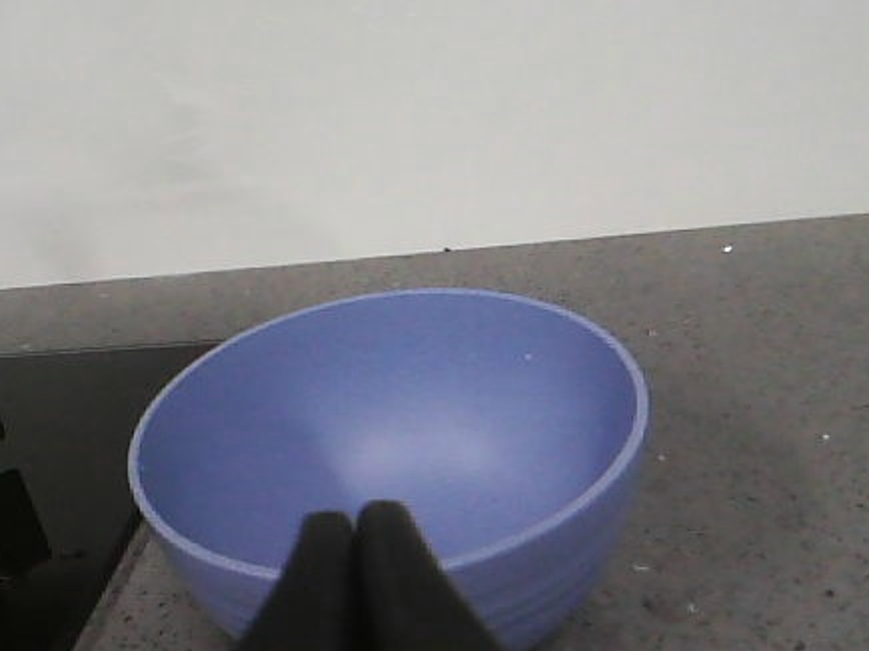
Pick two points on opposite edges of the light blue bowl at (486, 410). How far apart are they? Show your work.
Actual size: about 13.9 cm
Edge pixels: (130, 449), (633, 478)
Size in pixels = sqrt((633 - 130)^2 + (478 - 449)^2) = 504 px
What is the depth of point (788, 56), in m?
0.503
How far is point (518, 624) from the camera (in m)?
0.237
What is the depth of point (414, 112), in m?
0.542
